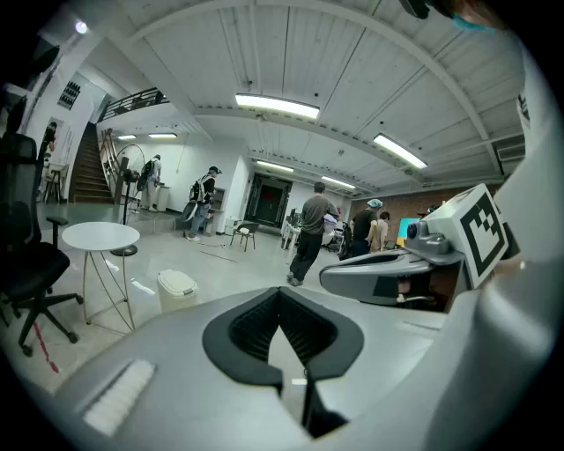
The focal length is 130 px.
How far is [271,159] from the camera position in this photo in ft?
13.248

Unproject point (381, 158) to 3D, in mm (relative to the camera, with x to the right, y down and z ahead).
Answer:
(2165, -1376, 2249)

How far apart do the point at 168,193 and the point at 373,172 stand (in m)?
5.886

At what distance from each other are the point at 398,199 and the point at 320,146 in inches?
116.06

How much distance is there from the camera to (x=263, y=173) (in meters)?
4.506

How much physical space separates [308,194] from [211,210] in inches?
125.94

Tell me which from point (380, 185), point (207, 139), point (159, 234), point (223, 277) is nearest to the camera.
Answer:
point (223, 277)

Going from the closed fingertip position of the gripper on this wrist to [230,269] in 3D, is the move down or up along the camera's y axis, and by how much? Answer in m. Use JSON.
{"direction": "down", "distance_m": 0.644}

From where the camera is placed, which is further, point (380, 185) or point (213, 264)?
point (380, 185)

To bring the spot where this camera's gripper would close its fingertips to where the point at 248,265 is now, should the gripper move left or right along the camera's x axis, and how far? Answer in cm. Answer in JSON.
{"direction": "left", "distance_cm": 53.8}

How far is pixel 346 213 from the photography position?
14.916 ft

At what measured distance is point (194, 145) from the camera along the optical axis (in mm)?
3243

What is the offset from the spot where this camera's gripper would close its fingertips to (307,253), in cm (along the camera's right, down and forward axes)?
(39.6, 36.3, 170.1)

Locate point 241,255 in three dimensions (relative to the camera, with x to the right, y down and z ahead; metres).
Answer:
(-0.762, 0.630, 2.563)

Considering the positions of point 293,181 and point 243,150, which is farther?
point 293,181

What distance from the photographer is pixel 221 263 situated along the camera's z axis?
1.968 metres

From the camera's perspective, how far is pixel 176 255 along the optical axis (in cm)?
172.2

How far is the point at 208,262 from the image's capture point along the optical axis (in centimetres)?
188.5

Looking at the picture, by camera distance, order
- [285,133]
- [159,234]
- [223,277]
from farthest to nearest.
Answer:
[285,133], [159,234], [223,277]

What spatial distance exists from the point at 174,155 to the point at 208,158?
127.6cm

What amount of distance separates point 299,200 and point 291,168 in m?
1.173

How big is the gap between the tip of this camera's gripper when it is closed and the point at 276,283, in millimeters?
1911

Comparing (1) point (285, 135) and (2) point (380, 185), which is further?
(2) point (380, 185)

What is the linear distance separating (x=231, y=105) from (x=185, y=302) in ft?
10.251

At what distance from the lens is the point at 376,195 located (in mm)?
4064

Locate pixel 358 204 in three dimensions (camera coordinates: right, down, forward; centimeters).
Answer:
(291.2, -69.6, 444.6)

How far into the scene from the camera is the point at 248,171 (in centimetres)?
443.2
